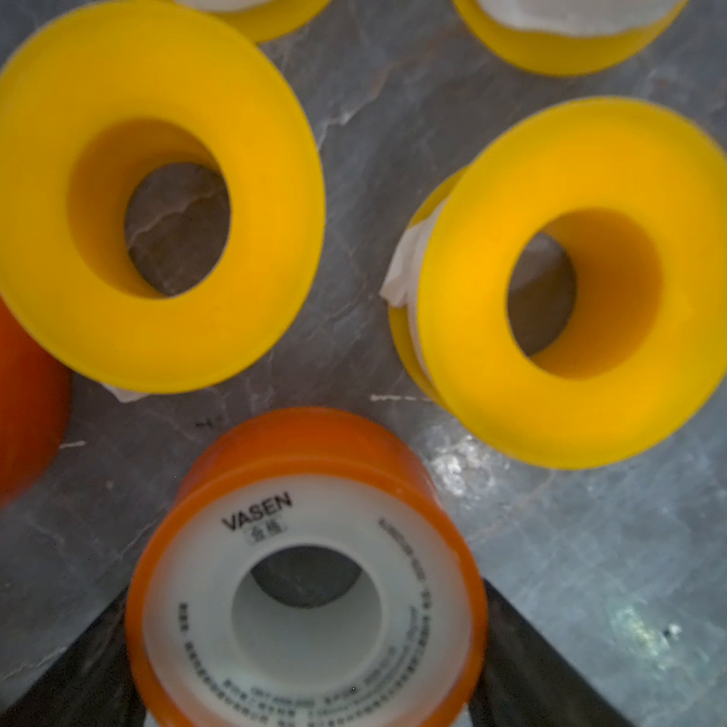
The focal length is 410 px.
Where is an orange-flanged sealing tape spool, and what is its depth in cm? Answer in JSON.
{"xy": [303, 466], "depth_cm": 7.1}
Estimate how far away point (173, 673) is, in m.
0.077
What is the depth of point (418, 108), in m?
0.087
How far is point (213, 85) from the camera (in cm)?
6.4
